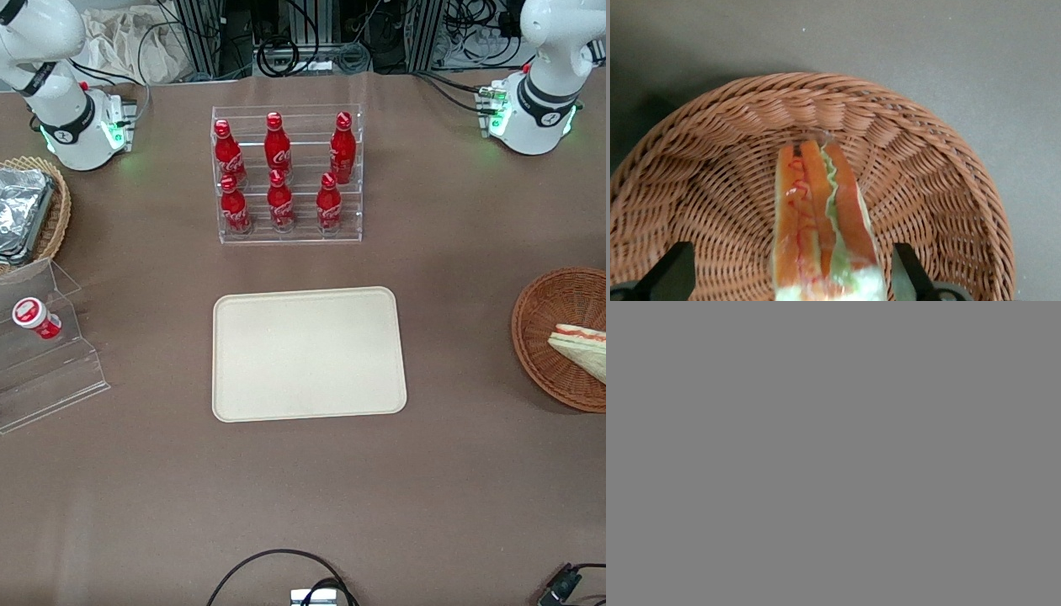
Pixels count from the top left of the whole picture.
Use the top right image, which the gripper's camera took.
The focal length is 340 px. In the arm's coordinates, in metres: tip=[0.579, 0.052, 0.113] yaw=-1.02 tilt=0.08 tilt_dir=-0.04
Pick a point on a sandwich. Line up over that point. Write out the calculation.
Sandwich: pixel (820, 241)
Where the gripper would land: (796, 249)
Offset right in the picture ≈ 0.012 m
Offset up in the picture ≈ 0.006 m
Picture right, in the arm's axes = (cos(yaw), sin(yaw)) = (cos(-1.02), sin(-1.02)) = (0.523, -0.852)
Picture up, in the arm's axes = (-sin(yaw), cos(yaw)) = (0.852, 0.523)
Move = offset right · picture right + offset up · picture up = 0.012 · (0.523, -0.852) + 0.006 · (0.852, 0.523) = (0.011, -0.007) m
Goal = tip + move = (0.579, 0.052) + (0.011, -0.007) = (0.590, 0.045) m
Length of the move = √(0.011² + (-0.007)²) = 0.013 m
Lined up before the move (within 0.02 m)? 0.013 < 0.02, so yes
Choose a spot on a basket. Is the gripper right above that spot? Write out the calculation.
Basket: pixel (932, 180)
Where the gripper would land: (796, 249)
Offset right in the picture ≈ 0.099 m
Offset up in the picture ≈ 0.013 m
Picture right, in the arm's axes = (cos(yaw), sin(yaw)) = (cos(-1.02), sin(-1.02)) = (0.523, -0.852)
Picture up, in the arm's axes = (-sin(yaw), cos(yaw)) = (0.852, 0.523)
Move = offset right · picture right + offset up · picture up = 0.099 · (0.523, -0.852) + 0.013 · (0.852, 0.523) = (0.063, -0.078) m
Goal = tip + move = (0.579, 0.052) + (0.063, -0.078) = (0.642, -0.026) m
Length of the move = √(0.063² + (-0.078)²) = 0.100 m
Lined up (within 0.02 m)? 0.100 ≥ 0.02, so no
